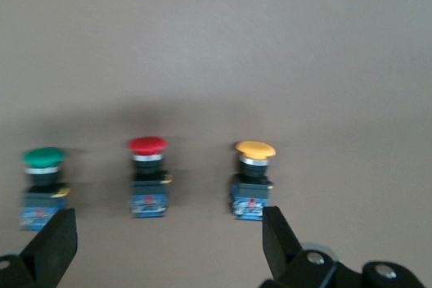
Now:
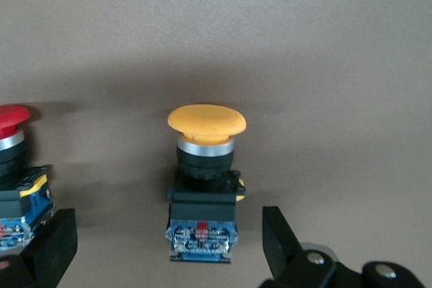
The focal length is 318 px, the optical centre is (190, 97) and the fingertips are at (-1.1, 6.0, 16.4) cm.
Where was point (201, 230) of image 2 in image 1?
[251, 203]
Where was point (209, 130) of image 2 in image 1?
[259, 153]
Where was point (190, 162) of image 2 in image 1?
[247, 168]
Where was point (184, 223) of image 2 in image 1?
[243, 199]
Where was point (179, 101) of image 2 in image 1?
[239, 137]
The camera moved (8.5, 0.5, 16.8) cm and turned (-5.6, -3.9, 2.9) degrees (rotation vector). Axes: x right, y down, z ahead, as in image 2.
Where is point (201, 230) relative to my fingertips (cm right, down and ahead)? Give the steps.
In image 1: (251, 203)
Lens distortion: small
Without the rotation = (251, 203) rotated by (5.6, 3.9, -2.9) degrees = (276, 167)
Disparity in x = 276 - 201 = 75 px
Pixels from centre = 276 - 190 = 86 px
Depth = (focal length * move right - pixels from centre * move ahead) / disparity = (318 * 8.5 - 86 * 16.8) / 75 = (2703 - 1444.8) / 75 = 1258.2 / 75 = 16.8 cm
Right of the camera = (x - centre x) * depth / focal length = (201 - 190) * 16.8 / 318 = 0.6 cm
Down from the camera = (y - centre y) * depth / focal length = (230 - 97) * 16.8 / 318 = 7.0 cm
From the fingertips = (right, down, depth) - fingertips = (0.6, 7.0, 16.8) - (-1.1, 6.0, 16.4) = (1.7, 1.0, 0.4) cm
Between the fingers? maybe
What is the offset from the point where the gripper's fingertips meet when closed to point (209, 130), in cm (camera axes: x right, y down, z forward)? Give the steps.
In image 1: (259, 153)
Lens distortion: small
Without the rotation = (259, 153) rotated by (5.6, 3.9, -2.9) degrees = (283, 118)
Disparity in x = 283 - 209 = 74 px
Pixels from centre = 283 - 190 = 93 px
Depth = (focal length * move right - pixels from centre * move ahead) / disparity = (318 * 8.5 - 93 * 16.8) / 74 = (2703 - 1562.4) / 74 = 1140.6 / 74 = 15.4 cm
Right of the camera = (x - centre x) * depth / focal length = (209 - 190) * 15.4 / 318 = 0.9 cm
Down from the camera = (y - centre y) * depth / focal length = (130 - 97) * 15.4 / 318 = 1.6 cm
From the fingertips = (right, down, depth) - fingertips = (0.9, 1.6, 15.4) - (-1.1, 6.0, 16.4) = (2.0, -4.4, -1.0) cm
Between the fingers? no
